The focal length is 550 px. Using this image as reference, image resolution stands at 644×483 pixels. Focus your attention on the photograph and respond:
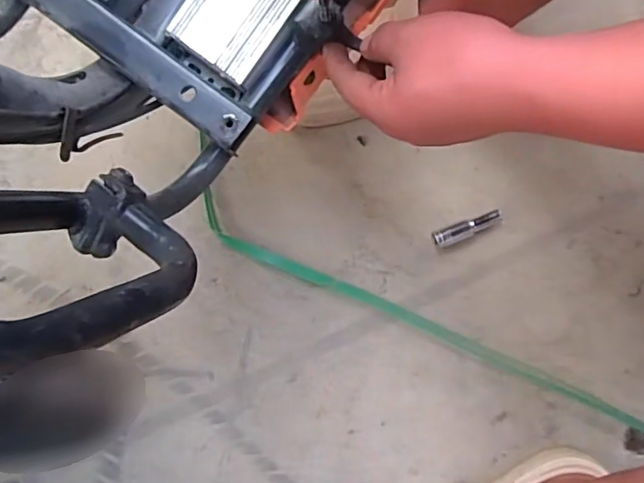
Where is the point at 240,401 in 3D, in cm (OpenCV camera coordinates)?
(-8.9, 17.4, 60.0)

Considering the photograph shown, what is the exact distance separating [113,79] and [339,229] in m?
0.31

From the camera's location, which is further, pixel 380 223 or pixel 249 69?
pixel 380 223

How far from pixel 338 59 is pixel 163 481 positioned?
47.8cm

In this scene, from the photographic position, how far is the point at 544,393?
588 mm

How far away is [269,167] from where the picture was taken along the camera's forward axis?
0.63 m

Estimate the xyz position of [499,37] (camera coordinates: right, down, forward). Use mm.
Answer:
(91, -104, 282)

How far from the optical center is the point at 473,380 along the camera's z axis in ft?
1.95

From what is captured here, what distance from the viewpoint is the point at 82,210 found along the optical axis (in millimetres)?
277

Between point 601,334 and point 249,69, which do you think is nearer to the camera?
point 249,69

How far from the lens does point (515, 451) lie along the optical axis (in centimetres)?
57.8

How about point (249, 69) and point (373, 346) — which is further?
point (373, 346)

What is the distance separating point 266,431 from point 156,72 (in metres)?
0.39

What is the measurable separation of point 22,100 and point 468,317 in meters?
0.47

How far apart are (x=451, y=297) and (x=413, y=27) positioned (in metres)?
0.36

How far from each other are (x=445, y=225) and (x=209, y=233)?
26.8 centimetres

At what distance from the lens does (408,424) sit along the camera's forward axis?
58.5cm

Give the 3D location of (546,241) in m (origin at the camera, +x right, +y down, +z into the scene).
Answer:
(0.249, 0.000, 0.613)

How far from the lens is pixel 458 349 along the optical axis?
0.60 meters

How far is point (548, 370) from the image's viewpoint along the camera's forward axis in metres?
0.59

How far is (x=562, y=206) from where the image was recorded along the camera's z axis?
0.62 m
